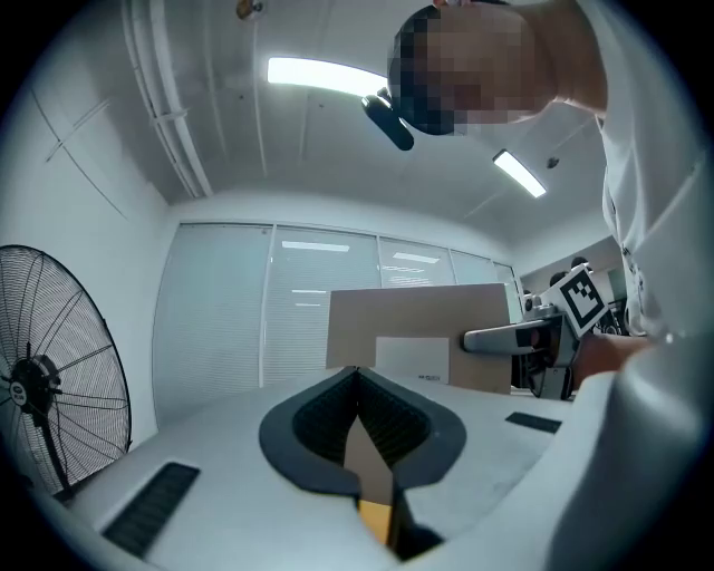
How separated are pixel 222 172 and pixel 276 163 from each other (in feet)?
2.29

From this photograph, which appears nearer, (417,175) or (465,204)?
(417,175)

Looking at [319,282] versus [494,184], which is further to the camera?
[494,184]

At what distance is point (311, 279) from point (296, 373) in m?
0.84

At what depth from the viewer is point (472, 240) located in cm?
256.0

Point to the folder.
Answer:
(430,323)

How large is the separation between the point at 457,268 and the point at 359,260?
1.50m

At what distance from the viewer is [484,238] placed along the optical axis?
2736mm

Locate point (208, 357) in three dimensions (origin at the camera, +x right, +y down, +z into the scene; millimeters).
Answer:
(-1257, 596, 1081)

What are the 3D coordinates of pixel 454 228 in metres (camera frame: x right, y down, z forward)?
(1.598, -0.970, 2.474)

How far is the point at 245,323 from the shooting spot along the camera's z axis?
1.27 meters

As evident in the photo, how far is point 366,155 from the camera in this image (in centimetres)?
206.3

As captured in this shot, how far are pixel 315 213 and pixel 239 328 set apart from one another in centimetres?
138.1

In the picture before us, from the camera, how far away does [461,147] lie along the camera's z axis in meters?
1.86

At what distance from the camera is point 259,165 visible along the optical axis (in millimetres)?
1702

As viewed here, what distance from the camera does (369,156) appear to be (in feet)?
6.84

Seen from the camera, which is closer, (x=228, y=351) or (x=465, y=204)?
(x=228, y=351)

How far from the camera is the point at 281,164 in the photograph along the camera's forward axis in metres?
1.80
